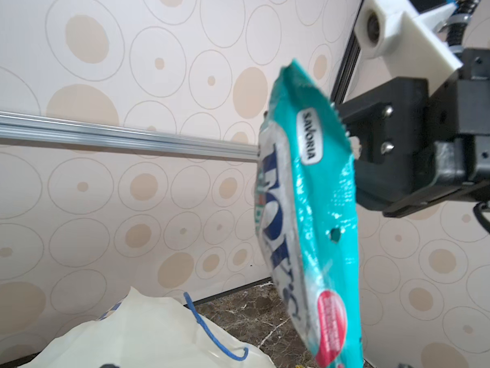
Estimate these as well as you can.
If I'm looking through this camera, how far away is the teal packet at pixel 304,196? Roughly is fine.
about 11 centimeters

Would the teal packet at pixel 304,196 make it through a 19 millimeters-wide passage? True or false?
false

